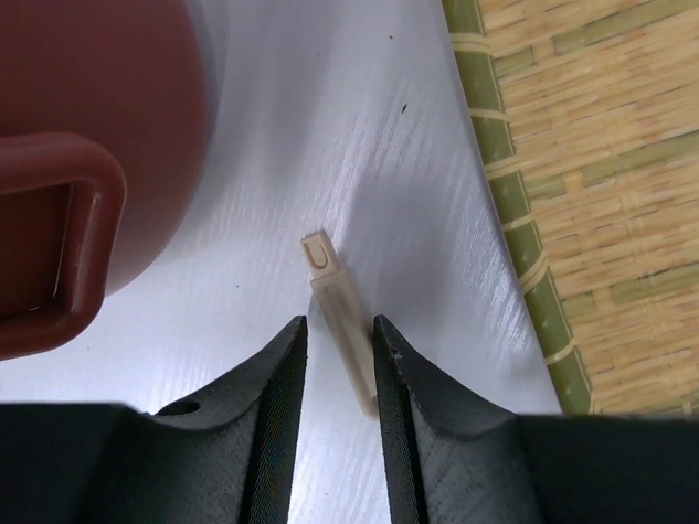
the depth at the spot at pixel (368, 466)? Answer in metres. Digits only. 0.168
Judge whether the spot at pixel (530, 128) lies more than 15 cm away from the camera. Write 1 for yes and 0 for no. 0
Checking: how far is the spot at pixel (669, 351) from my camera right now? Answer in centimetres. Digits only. 12.0
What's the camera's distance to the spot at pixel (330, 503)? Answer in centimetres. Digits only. 17.8
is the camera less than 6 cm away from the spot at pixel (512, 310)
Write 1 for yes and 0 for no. 0
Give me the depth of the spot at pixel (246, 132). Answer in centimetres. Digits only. 14.2
